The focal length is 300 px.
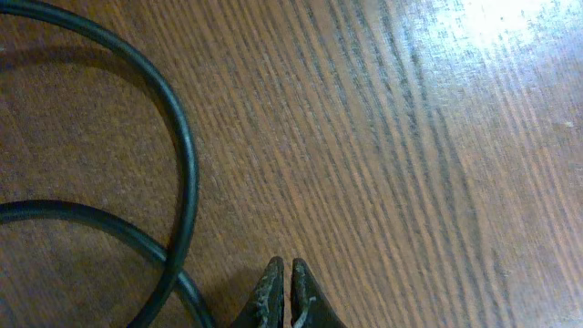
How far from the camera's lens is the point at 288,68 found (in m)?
0.113

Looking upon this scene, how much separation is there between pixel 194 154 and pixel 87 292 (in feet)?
0.232

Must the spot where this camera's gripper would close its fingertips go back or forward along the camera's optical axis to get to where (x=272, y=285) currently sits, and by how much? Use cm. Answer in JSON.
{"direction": "back", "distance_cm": 2.3}

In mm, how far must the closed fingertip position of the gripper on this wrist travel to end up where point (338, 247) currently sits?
28

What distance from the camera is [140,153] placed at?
11.4 cm

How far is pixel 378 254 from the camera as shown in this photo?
115 mm

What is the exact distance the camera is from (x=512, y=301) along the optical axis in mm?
116

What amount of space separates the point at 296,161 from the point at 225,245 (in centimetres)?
4.3

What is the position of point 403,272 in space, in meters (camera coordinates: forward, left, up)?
(0.116, -0.045, -0.043)

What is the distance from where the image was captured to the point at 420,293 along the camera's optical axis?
0.116 m

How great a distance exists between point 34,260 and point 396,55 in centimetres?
16.3

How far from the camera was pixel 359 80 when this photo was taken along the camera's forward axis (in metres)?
0.113

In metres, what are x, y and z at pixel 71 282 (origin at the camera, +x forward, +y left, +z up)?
(0.116, 0.086, -0.048)

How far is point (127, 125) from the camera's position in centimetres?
11.4

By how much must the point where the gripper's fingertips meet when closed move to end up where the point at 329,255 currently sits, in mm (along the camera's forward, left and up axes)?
(21, -16, -1)

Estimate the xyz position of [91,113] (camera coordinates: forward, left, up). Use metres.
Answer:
(0.114, 0.076, 0.019)

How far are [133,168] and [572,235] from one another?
0.173 m

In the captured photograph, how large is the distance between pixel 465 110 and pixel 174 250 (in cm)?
12.3

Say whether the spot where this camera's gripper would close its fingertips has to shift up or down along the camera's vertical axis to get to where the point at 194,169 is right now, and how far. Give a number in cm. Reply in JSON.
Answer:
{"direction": "up", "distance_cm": 3.3}

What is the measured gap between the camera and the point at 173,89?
0.113 m

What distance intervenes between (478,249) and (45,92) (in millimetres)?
180

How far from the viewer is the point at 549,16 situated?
0.365ft
